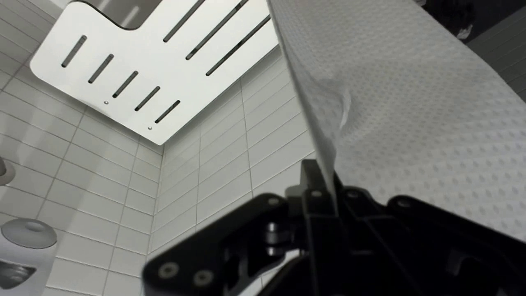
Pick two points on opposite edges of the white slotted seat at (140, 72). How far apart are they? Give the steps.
Physical size ≈ 72.7 cm
Endpoints: (32, 72), (245, 72)
Apparent size = 245 - 32 = 213 px
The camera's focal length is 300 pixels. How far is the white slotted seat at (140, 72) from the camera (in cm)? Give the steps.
Depth = focal length * physical size / apparent size = 300 * 72.7 / 213 = 102.4 cm
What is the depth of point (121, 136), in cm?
123.1
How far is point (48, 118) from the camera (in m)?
1.032
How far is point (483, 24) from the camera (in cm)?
161.4
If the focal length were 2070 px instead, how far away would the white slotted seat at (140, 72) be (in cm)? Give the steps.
Depth = focal length * physical size / apparent size = 2070 * 72.7 / 213 = 706.5 cm
